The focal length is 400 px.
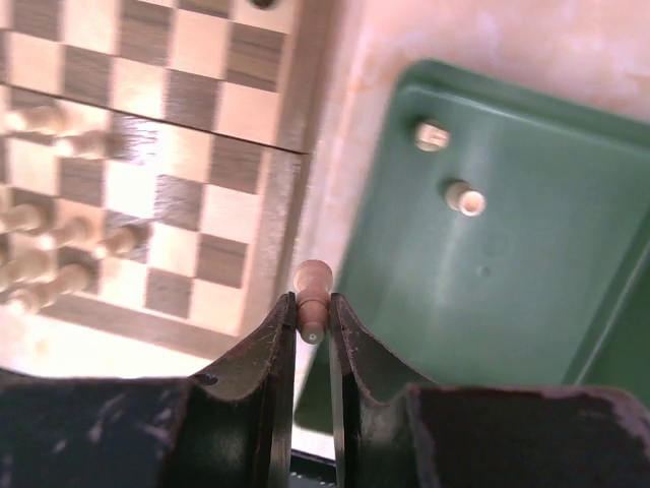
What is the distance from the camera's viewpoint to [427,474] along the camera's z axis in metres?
0.033

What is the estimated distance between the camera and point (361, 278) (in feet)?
0.859

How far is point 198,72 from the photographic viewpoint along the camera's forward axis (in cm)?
21.4

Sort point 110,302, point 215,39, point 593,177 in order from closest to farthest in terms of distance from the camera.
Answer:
1. point 215,39
2. point 593,177
3. point 110,302

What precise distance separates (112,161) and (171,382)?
0.236m

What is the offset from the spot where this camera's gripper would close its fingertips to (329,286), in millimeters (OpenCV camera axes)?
(6, -3, 24)

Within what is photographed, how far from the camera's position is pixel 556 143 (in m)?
0.229

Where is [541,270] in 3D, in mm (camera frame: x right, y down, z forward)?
(137, 15, 249)

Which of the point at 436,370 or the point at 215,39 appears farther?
the point at 436,370

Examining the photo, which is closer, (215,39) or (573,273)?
(215,39)

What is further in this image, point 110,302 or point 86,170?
point 110,302

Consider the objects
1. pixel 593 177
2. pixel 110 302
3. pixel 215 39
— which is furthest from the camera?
pixel 110 302

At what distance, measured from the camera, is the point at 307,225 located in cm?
25.7

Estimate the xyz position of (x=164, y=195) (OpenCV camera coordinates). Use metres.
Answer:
(-0.095, -0.030, 0.234)

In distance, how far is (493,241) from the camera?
24.7cm

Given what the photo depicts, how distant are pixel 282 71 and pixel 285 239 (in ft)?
0.302

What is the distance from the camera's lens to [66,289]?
9.36 inches

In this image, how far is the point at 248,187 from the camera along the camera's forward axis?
228 millimetres

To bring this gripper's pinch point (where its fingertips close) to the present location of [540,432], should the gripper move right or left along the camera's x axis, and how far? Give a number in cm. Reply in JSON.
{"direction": "right", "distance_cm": 2.1}

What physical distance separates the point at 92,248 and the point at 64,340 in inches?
3.96

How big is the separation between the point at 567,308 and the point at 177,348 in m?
0.256

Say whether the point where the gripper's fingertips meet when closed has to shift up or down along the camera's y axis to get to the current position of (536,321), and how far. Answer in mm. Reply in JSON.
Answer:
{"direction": "down", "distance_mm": 28}

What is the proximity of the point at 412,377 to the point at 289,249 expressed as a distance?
17.8cm

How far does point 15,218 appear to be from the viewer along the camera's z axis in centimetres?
23.0

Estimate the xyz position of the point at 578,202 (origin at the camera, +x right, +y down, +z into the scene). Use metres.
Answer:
(0.152, -0.027, 0.236)

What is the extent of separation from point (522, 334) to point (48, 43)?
1.096 feet

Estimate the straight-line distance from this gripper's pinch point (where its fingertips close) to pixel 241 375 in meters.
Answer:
0.075
